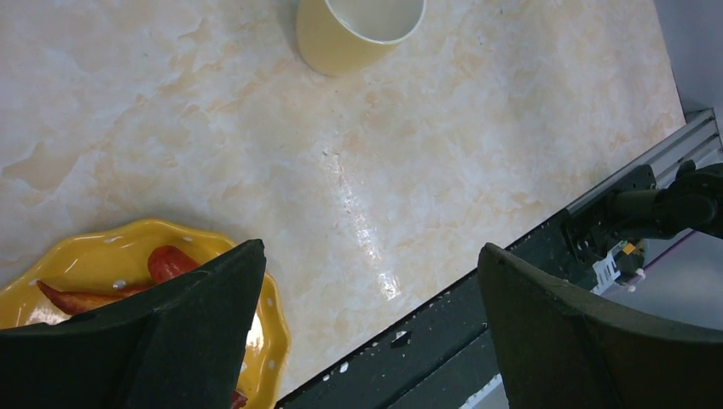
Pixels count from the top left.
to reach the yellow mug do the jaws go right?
no
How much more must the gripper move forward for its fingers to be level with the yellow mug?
roughly 6.3 inches
